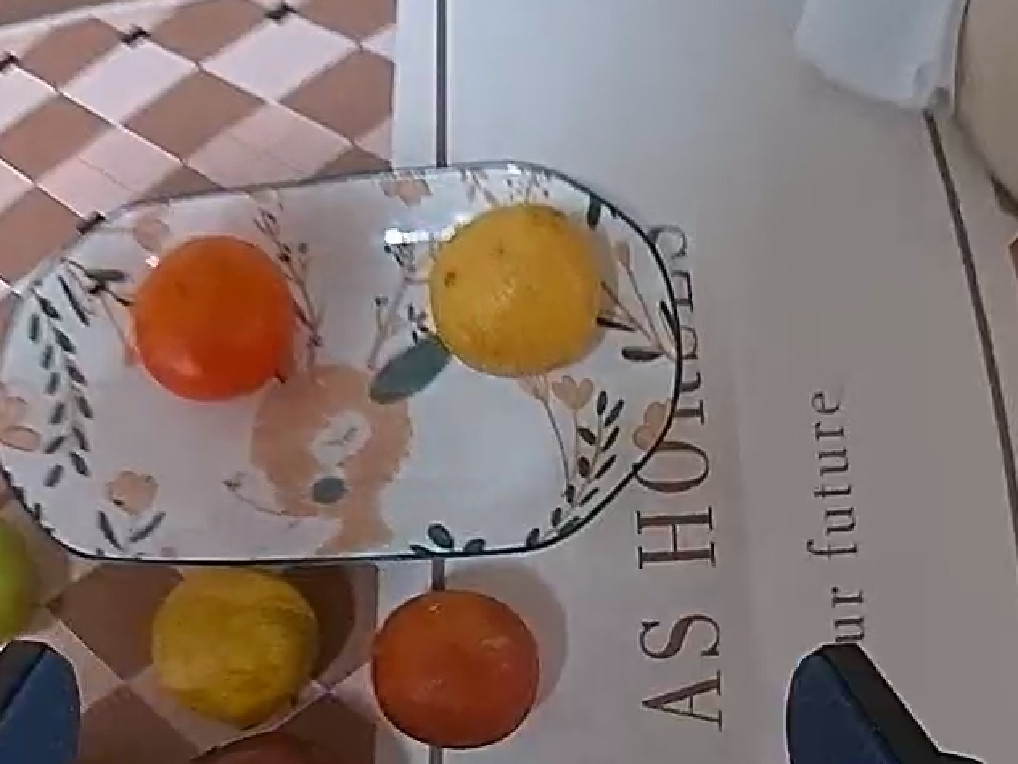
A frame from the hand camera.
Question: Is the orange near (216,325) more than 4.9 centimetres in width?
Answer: yes

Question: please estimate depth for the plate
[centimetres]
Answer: 38

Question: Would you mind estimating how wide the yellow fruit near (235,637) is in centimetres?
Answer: 6

